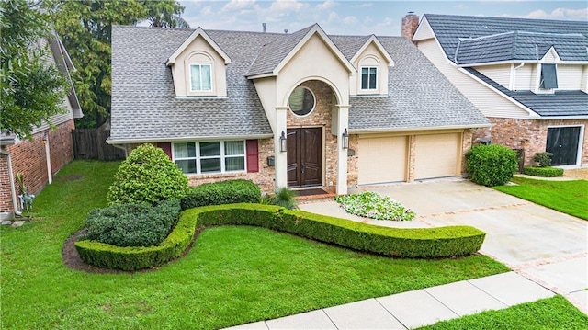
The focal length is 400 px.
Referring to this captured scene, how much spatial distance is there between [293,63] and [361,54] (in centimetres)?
386

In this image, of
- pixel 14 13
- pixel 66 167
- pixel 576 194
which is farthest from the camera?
pixel 66 167

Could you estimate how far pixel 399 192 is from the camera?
1529cm

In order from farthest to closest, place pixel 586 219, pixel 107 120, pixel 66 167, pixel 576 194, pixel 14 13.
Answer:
pixel 107 120 → pixel 66 167 → pixel 576 194 → pixel 586 219 → pixel 14 13

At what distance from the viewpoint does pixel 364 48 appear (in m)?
16.0

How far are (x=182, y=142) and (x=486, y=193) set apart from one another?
1144cm

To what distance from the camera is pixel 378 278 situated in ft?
27.0

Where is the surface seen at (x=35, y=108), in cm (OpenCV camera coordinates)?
(-528, -114, 810)

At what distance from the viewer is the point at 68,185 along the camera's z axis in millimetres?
16438

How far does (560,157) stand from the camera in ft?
63.3

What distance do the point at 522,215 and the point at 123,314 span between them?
11.7 metres

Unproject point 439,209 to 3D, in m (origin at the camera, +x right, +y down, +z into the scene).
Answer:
(4.87, 1.48, 13.28)

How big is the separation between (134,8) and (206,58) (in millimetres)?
15084

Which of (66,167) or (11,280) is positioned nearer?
(11,280)

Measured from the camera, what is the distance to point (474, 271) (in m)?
8.60

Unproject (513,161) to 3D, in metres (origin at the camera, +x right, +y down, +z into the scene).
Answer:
(8.99, -0.15, 16.30)

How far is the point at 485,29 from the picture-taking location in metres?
23.5

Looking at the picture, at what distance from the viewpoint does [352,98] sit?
16531 mm

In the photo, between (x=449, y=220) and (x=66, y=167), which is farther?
(x=66, y=167)

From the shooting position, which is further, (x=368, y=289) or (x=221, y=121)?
(x=221, y=121)

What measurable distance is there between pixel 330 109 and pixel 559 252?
8734 millimetres

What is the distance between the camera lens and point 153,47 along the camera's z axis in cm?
1633

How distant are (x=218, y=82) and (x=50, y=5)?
6828 millimetres
